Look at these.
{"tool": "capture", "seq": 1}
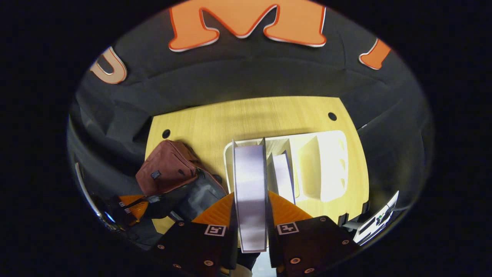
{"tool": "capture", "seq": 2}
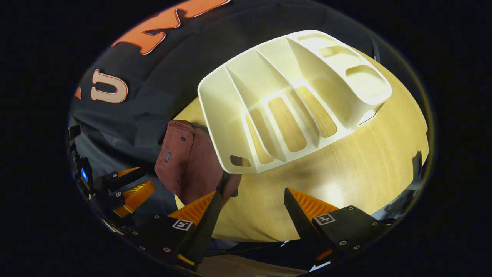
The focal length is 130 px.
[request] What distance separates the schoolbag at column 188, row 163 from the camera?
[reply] 0.362 meters
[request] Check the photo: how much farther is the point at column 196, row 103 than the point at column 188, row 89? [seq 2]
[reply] 0.088 meters
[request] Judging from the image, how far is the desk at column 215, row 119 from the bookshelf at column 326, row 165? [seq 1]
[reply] 0.490 meters
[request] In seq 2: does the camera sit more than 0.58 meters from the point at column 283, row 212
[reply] no
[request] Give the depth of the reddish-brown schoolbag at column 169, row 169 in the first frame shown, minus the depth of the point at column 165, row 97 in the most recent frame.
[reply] -0.098 meters
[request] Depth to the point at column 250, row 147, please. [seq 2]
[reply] 0.352 meters
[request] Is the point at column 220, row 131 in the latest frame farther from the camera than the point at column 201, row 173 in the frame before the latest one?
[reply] no
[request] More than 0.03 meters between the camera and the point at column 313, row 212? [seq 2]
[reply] yes
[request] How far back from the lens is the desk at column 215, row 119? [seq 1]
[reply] 0.548 meters
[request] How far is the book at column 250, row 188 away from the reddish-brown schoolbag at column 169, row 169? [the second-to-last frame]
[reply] 0.377 meters
